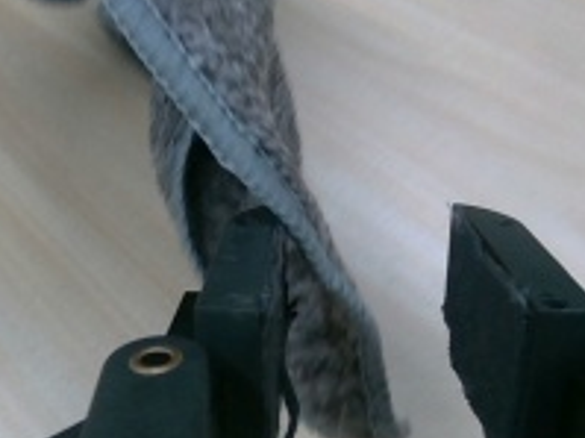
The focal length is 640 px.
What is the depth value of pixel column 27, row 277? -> 188 millimeters
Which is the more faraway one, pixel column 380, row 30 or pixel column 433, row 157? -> Pixel column 380, row 30
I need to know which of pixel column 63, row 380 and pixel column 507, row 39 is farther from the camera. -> Pixel column 507, row 39
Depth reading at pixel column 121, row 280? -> 185 millimeters
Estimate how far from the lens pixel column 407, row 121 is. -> 208 millimeters
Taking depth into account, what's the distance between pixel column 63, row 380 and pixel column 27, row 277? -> 35 millimeters
